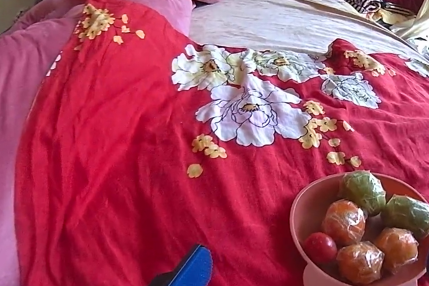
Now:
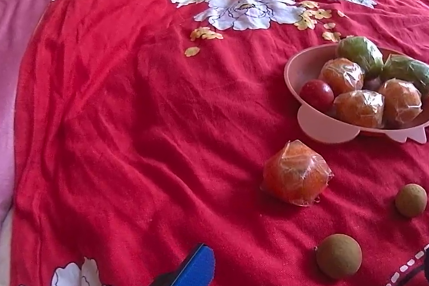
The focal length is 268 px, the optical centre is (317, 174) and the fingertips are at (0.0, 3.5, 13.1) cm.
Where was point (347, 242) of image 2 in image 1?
out of view
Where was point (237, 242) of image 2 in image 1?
out of view
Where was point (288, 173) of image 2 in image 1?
out of view
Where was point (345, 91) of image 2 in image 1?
[348, 244]
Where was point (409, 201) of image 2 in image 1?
out of view
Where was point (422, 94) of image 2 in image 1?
[419, 241]
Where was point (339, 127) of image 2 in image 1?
out of view
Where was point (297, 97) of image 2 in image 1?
[302, 253]
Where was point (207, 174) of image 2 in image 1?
out of view
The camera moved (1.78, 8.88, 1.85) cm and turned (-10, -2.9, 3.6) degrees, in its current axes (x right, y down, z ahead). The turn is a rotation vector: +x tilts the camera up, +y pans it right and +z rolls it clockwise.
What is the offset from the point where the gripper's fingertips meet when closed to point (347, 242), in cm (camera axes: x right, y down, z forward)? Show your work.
In image 1: out of view, so can't triangulate
Estimated depth ≈ 15.0 cm
Right of the camera = (x - centre x) * depth / focal length = (347 - 317) * 15.0 / 268 = 1.7 cm
Down from the camera = (y - centre y) * depth / focal length = (242 - 174) * 15.0 / 268 = 3.8 cm
Offset = (right, down, depth) - fingertips = (1.7, 3.8, 15.0) - (0.0, 3.5, 13.1) = (1.7, 0.3, 1.9) cm
Between the fingers? no
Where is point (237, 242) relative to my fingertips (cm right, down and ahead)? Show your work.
In image 1: out of view, so can't triangulate
Estimated depth ≈ 14.6 cm
Right of the camera ≈ -4.6 cm
Down from the camera ≈ 3.9 cm
Offset = (right, down, depth) - fingertips = (-4.6, 3.9, 14.6) - (0.0, 3.5, 13.1) = (-4.6, 0.4, 1.5) cm
Between the fingers? maybe
